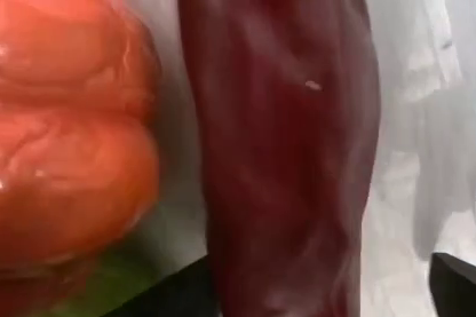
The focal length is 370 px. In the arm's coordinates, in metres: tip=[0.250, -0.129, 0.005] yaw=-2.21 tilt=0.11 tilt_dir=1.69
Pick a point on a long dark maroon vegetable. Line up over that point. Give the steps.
Long dark maroon vegetable: pixel (285, 195)
Where the gripper would land: (325, 272)
Error right in the picture ≈ -0.010 m
Error up in the picture ≈ 0.031 m
Picture right, in the arm's axes = (cos(yaw), sin(yaw)) = (cos(-2.21), sin(-2.21)) = (-0.597, -0.803)
Picture up, in the arm's axes = (-sin(yaw), cos(yaw)) = (0.803, -0.597)
Move = error right × picture right + error up × picture up = -0.010 × (-0.597, -0.803) + 0.031 × (0.803, -0.597) = (0.031, -0.010) m
Target = tip + move = (0.250, -0.129) + (0.031, -0.010) = (0.281, -0.139) m
Length of the move = √(0.031² + (-0.010)²) = 0.033 m
Lined up already (within 0.02 m)? 0.033 ≥ 0.02, so no
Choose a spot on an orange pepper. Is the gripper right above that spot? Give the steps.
Orange pepper: pixel (30, 161)
Where the gripper would land: (325, 272)
Error right in the picture ≈ -0.046 m
Error up in the picture ≈ 0.045 m
Picture right, in the arm's axes = (cos(yaw), sin(yaw)) = (cos(-2.21), sin(-2.21)) = (-0.597, -0.803)
Picture up, in the arm's axes = (-sin(yaw), cos(yaw)) = (0.803, -0.597)
Move = error right × picture right + error up × picture up = -0.046 × (-0.597, -0.803) + 0.045 × (0.803, -0.597) = (0.064, 0.010) m
Target = tip + move = (0.250, -0.129) + (0.064, 0.010) = (0.314, -0.119) m
Length of the move = √(0.064² + 0.010²) = 0.065 m
Lined up (within 0.02 m)? 0.065 ≥ 0.02, so no
